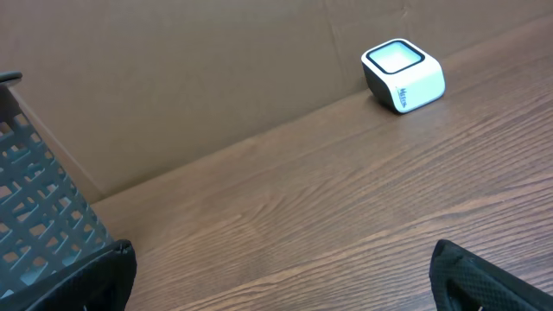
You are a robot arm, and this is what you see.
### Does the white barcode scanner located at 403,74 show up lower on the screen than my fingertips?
no

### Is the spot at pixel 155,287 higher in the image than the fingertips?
no

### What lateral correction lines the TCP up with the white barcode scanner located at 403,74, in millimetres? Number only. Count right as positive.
+201

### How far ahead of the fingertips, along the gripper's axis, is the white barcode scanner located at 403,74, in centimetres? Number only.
38.7

